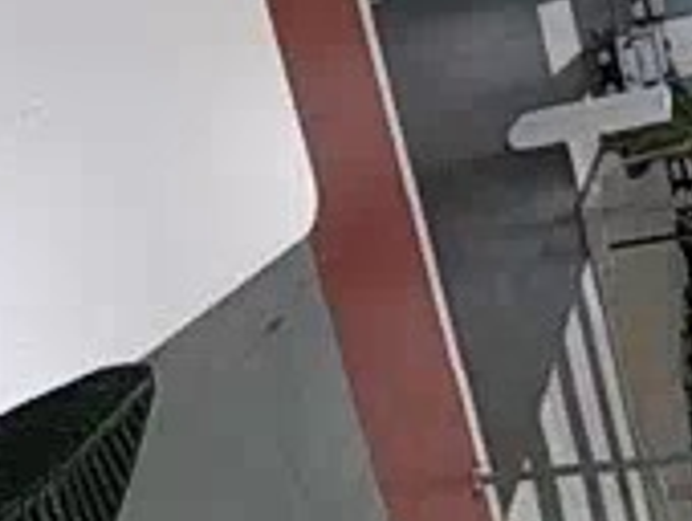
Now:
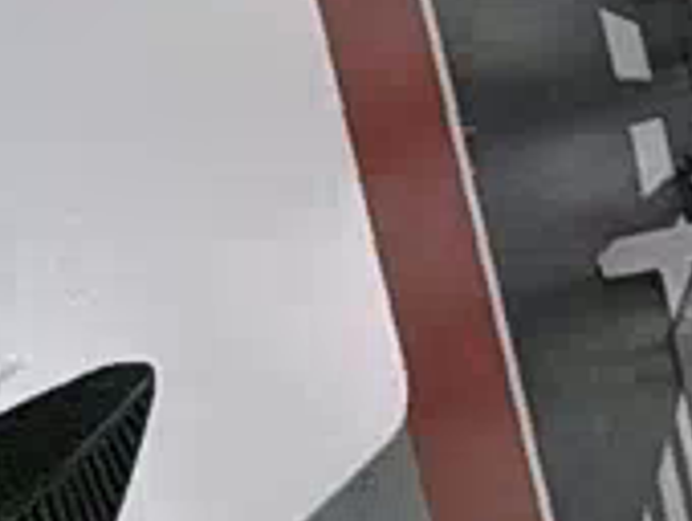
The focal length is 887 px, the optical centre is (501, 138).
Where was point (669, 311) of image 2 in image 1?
[576, 183]
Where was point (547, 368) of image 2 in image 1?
[458, 236]
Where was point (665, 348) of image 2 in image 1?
[571, 218]
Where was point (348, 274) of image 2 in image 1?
[261, 93]
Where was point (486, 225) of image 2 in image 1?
[396, 99]
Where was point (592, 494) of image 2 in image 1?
[502, 353]
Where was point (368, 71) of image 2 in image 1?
out of view
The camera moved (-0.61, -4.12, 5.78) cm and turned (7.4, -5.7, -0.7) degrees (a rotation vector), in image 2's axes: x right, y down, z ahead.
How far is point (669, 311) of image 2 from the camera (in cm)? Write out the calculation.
Match in image 1: (576, 183)
Lens distortion: small
Without the rotation = (576, 183) rotated by (-7.4, 5.7, 0.7) degrees = (667, 302)
Shift in y = 302 - 311 = -9 px, too small to triangulate
Depth: about 641.9 cm
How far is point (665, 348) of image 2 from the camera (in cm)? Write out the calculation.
Match in image 1: (571, 218)
Lens distortion: small
Without the rotation = (571, 218) rotated by (-7.4, 5.7, 0.7) degrees = (662, 339)
Shift in y = 339 - 348 = -9 px, too small to triangulate
Depth: about 602.0 cm
